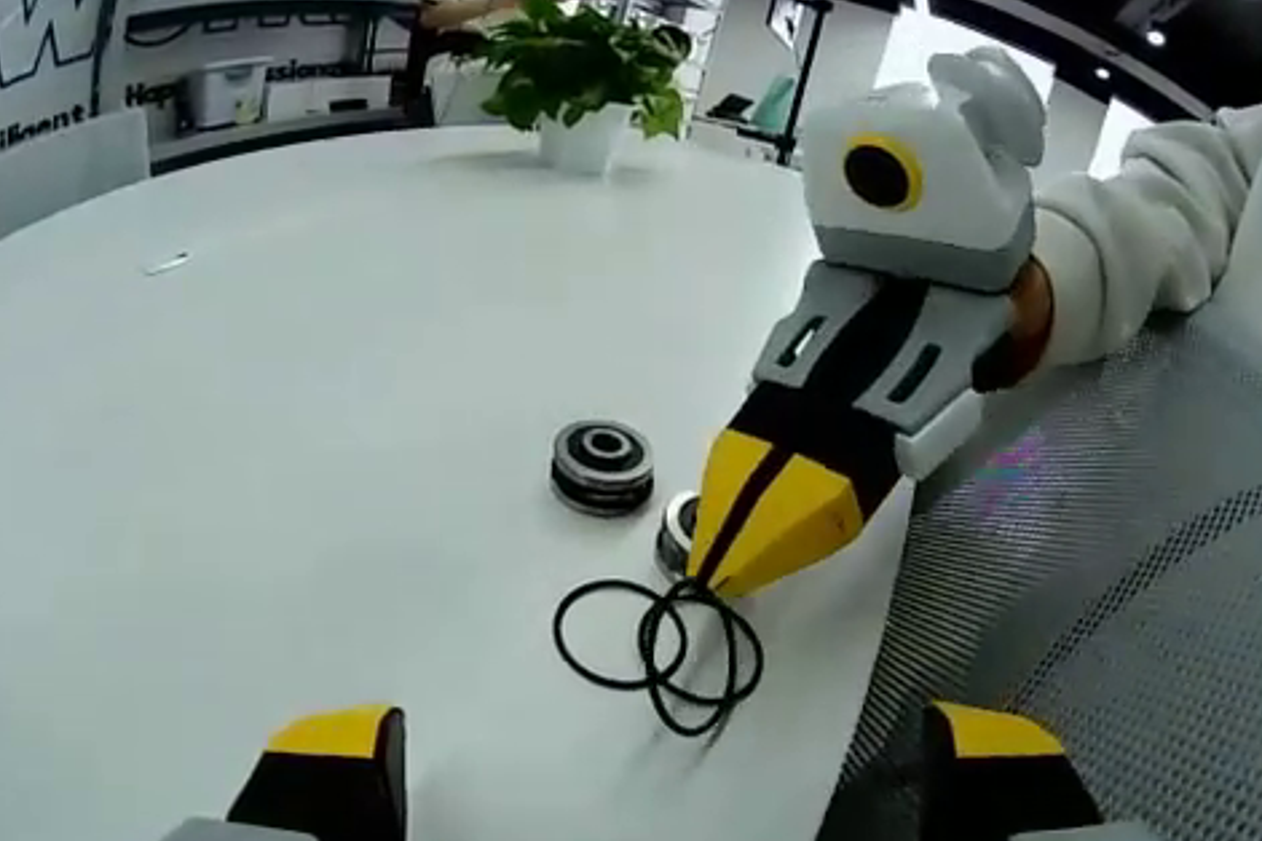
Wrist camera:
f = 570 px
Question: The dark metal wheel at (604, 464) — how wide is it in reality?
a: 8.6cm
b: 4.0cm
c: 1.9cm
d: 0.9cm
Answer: b

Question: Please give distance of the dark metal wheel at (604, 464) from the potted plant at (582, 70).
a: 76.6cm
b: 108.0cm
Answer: a

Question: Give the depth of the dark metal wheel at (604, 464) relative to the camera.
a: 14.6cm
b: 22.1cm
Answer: b

